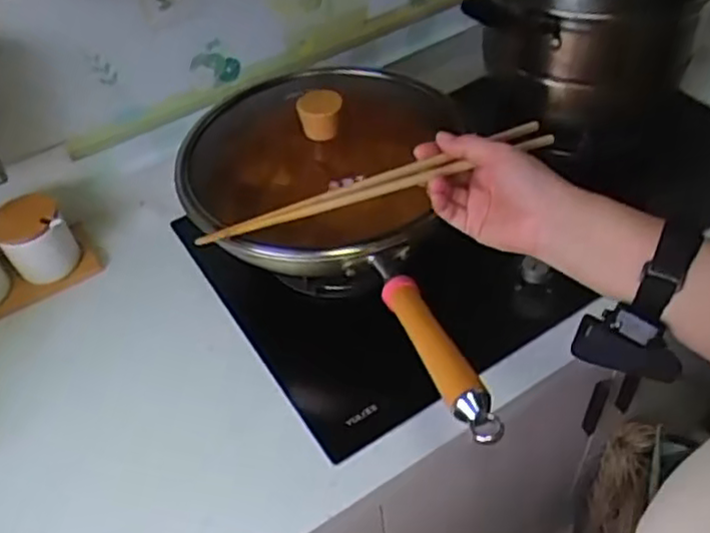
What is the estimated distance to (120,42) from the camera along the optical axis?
0.836 meters

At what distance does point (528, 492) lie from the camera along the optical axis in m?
1.101

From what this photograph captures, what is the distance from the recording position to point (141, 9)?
2.698ft

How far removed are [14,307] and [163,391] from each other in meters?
0.237

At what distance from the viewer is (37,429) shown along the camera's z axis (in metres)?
0.772

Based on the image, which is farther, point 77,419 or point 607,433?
point 607,433

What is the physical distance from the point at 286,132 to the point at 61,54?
28.6cm

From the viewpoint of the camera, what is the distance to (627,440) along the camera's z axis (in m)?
1.119

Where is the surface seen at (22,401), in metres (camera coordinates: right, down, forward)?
(-0.383, 0.155, 0.789)

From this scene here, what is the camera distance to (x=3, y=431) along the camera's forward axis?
2.503ft

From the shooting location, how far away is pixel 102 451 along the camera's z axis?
765 mm

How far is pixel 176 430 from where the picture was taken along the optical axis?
2.540ft

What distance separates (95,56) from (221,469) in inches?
20.43

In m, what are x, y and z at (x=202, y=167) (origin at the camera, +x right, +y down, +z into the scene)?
(-0.171, -0.111, 0.770)

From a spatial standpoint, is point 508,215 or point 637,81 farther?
point 637,81

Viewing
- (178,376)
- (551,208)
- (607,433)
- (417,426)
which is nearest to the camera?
(551,208)

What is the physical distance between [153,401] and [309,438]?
0.201m

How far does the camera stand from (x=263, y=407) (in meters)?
0.764

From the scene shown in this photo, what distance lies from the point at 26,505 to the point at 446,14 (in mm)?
984

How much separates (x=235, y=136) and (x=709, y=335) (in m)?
0.633

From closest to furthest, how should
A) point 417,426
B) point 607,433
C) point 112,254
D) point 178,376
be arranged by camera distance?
point 417,426 < point 178,376 < point 112,254 < point 607,433

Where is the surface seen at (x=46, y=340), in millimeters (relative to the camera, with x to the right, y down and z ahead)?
(-379, 90, 840)

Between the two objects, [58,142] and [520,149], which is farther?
[58,142]
